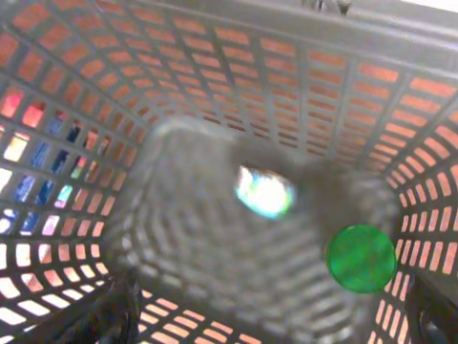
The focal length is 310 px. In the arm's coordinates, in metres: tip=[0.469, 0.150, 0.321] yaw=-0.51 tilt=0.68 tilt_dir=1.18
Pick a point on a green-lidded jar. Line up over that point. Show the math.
Green-lidded jar: pixel (360, 249)
Going straight down, the gripper lands at: (299, 257)
Error right in the picture ≈ 0.064 m
Error up in the picture ≈ 0.010 m
Picture right, in the arm's axes = (cos(yaw), sin(yaw)) = (cos(-0.51), sin(-0.51)) = (0.873, -0.488)
Picture up, in the arm's axes = (-sin(yaw), cos(yaw)) = (0.488, 0.873)
Move = error right × picture right + error up × picture up = 0.064 × (0.873, -0.488) + 0.010 × (0.488, 0.873) = (0.061, -0.023) m
Target = tip + move = (0.469, 0.150) + (0.061, -0.023) = (0.530, 0.127) m
Distance to move = √(0.061² + (-0.023)²) = 0.065 m
Lined up to begin with (within 0.02 m)? 0.065 ≥ 0.02, so no
